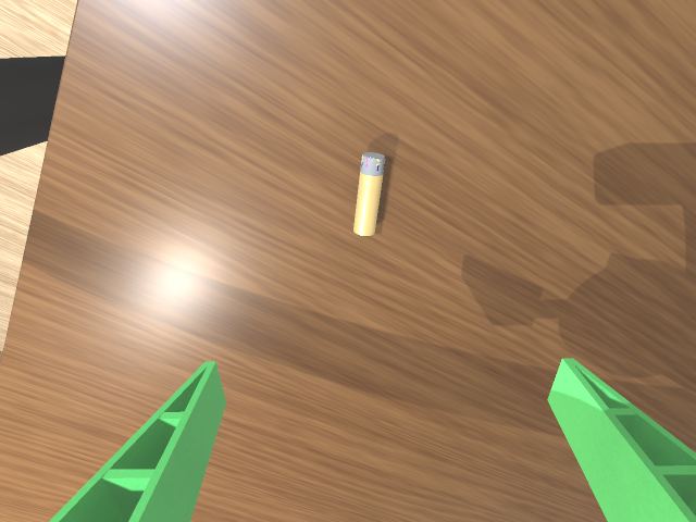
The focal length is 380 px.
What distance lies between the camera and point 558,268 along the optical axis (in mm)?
353

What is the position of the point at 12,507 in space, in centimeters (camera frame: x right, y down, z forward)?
(-48.5, 35.6, 54.9)

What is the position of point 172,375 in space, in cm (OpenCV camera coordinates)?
(-19.4, 12.7, 42.0)

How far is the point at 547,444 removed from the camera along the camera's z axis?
482 mm

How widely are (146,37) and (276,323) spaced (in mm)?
258

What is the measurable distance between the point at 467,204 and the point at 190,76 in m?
0.23

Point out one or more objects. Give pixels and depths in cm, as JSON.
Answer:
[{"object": "battery", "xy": [369, 193], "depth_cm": 29.7}]

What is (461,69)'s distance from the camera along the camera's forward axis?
10.66 inches

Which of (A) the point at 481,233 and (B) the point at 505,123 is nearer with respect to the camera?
(B) the point at 505,123

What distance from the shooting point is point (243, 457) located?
0.49m

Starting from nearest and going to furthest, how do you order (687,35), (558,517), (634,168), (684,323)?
(687,35)
(634,168)
(684,323)
(558,517)

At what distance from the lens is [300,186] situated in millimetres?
313

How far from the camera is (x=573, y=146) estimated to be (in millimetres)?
298

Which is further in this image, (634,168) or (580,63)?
(634,168)

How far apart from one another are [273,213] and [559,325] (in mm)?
305

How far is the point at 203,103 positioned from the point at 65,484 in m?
0.56

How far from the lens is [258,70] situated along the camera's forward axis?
271 millimetres

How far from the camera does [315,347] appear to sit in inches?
15.75
